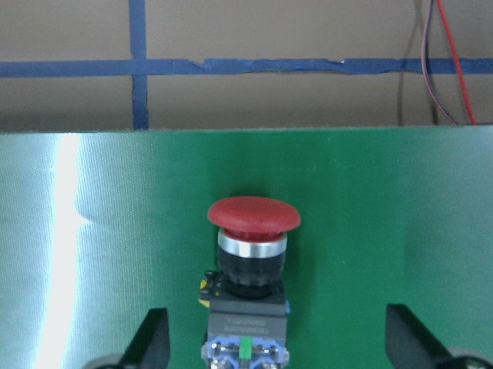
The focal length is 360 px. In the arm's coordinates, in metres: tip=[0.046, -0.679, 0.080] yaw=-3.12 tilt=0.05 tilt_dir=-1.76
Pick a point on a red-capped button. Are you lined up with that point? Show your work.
Red-capped button: at (249, 218)
Spot straight below the gripper: (274, 313)
Gap right in the image ≈ -0.010 m
Gap up in the image ≈ 0.044 m
Image right, in the arm's axes = (cos(yaw), sin(yaw)) = (cos(-3.12), sin(-3.12)) = (-1.000, -0.022)
Image up, in the arm's axes = (-sin(yaw), cos(yaw)) = (0.022, -1.000)
Move = gap right · image right + gap up · image up = -0.010 · (-1.000, -0.022) + 0.044 · (0.022, -1.000) = (0.011, -0.044) m
New position = tip + move = (0.046, -0.679) + (0.011, -0.044) = (0.057, -0.723) m
Length of the move = √(0.011² + (-0.044)²) = 0.045 m
Lined up (within 0.02 m)? 0.045 ≥ 0.02, so no
